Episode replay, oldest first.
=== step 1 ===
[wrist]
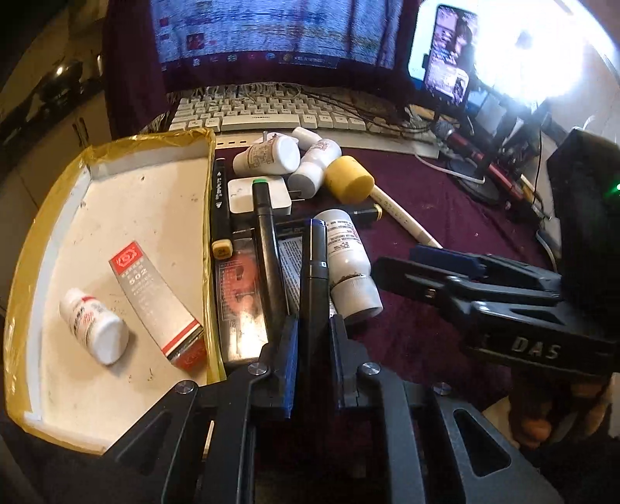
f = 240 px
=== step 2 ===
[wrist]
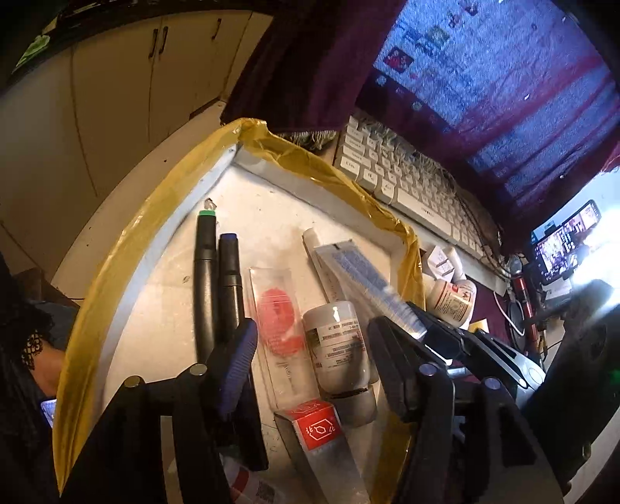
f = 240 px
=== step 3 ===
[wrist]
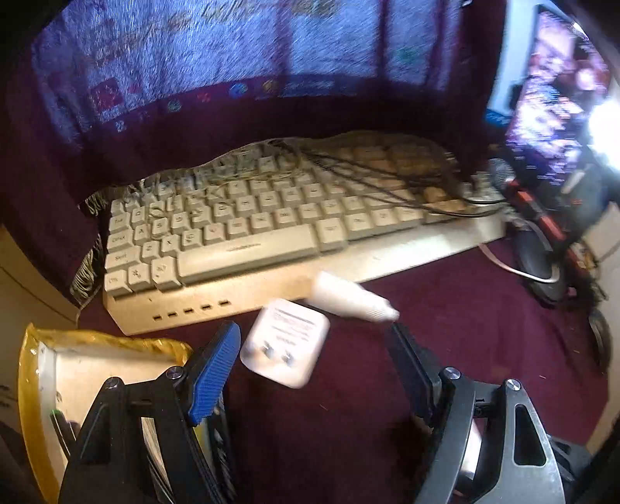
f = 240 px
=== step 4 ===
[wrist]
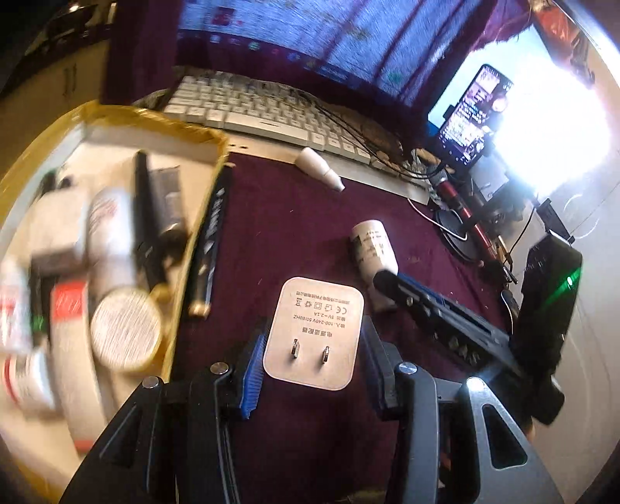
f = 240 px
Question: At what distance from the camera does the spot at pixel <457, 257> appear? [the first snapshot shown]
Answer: 14.5 cm

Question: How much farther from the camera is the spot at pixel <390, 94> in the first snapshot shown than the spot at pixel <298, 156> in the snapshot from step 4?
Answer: 6.1 cm

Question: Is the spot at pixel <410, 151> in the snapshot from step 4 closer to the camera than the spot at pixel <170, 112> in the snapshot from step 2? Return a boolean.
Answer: True

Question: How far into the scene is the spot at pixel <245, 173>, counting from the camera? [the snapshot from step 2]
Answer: 17.8 cm

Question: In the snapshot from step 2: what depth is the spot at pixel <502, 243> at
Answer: 34.4 cm

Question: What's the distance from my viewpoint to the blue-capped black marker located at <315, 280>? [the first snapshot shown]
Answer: 12.3 cm

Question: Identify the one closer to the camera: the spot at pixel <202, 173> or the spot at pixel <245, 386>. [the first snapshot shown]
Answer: The spot at pixel <245, 386>

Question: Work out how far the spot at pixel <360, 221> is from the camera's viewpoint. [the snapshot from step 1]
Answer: 20.1 cm

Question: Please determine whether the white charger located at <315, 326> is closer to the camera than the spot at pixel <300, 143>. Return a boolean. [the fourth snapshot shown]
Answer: True

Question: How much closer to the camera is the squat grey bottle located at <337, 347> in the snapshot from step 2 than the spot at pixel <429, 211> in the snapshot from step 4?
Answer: 23.8 cm

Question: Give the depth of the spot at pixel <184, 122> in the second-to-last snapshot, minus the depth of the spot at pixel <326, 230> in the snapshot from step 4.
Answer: -7.9 cm

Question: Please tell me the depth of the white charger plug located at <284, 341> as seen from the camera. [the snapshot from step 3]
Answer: 13.3 cm

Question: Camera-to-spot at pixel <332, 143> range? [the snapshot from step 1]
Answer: 23.4 cm

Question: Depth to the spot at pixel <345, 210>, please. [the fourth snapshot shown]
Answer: 25.8 cm

